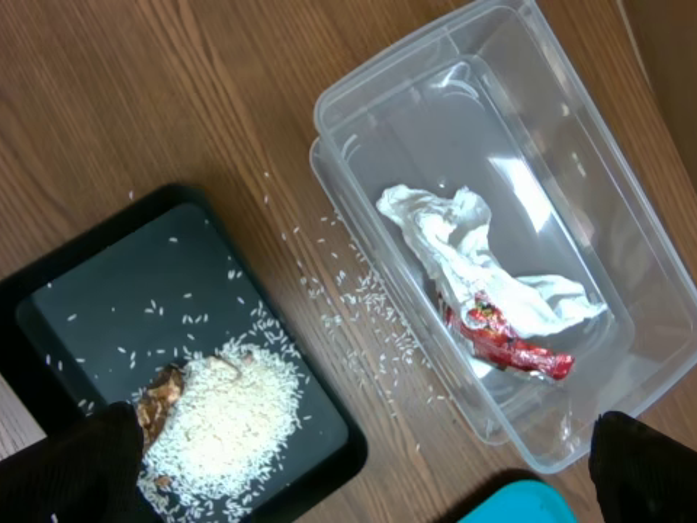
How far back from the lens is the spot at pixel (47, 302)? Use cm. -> I'd estimate 38.0 centimetres.
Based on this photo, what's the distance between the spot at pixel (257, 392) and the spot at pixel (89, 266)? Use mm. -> That's roughly 169 millimetres.
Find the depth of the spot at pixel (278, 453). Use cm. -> About 40.4 centimetres from the camera.
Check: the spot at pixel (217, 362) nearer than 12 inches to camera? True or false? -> False
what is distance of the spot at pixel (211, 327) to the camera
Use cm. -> That's 39.6 centimetres.
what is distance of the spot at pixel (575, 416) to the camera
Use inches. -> Estimated at 15.0 inches.
